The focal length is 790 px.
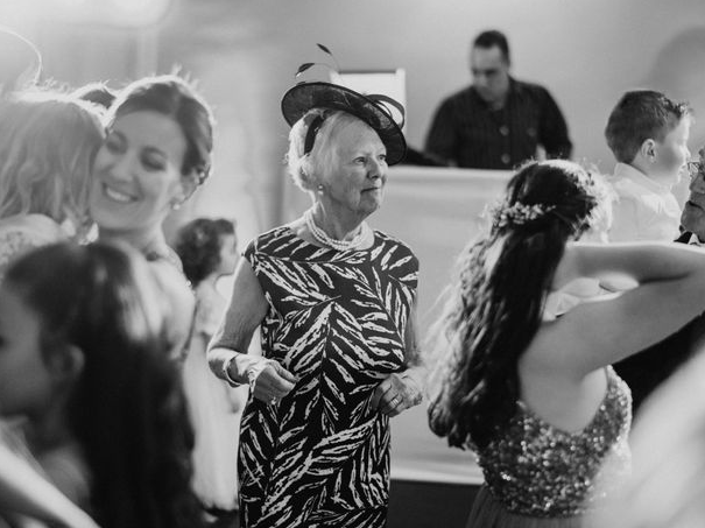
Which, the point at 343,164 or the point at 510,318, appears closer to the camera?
the point at 510,318

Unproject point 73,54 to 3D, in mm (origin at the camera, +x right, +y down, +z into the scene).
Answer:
(-661, -498, 1874)

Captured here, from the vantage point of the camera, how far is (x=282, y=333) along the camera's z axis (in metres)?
1.65

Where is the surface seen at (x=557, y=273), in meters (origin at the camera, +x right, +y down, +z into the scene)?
(0.34, 0.02, 1.31)

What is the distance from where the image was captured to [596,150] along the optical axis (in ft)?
7.73

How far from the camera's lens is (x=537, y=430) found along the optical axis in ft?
4.17

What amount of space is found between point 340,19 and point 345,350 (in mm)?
1142

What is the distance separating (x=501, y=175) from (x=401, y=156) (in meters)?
0.64

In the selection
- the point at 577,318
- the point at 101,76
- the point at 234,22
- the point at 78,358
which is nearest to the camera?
the point at 577,318

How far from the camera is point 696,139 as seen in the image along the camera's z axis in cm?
219

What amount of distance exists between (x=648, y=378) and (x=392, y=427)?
790 mm

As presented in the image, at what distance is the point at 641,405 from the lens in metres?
1.78

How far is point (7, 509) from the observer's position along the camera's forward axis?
56.1 inches

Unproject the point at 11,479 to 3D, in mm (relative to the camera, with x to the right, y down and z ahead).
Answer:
(-624, 394, 1439)

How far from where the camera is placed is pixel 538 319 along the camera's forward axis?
1.28m

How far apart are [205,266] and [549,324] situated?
0.97 metres

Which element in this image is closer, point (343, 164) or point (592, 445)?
point (592, 445)

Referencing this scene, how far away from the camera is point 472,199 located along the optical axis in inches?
89.1

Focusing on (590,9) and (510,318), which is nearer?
(510,318)

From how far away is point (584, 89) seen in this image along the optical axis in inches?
98.2

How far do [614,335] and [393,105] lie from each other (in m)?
0.73

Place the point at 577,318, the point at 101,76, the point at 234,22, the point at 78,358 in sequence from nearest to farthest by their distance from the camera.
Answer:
the point at 577,318, the point at 78,358, the point at 101,76, the point at 234,22

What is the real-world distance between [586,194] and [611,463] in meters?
0.45
